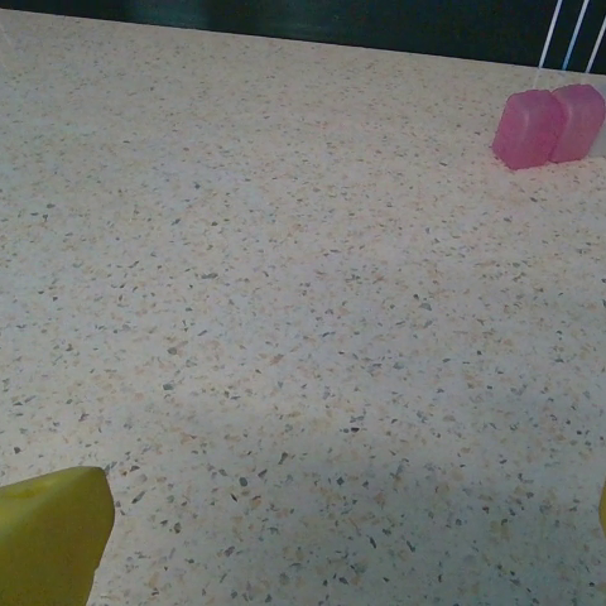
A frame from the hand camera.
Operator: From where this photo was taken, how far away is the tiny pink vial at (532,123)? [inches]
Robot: 10.8 inches.
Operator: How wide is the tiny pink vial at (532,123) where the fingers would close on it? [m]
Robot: 0.035 metres.
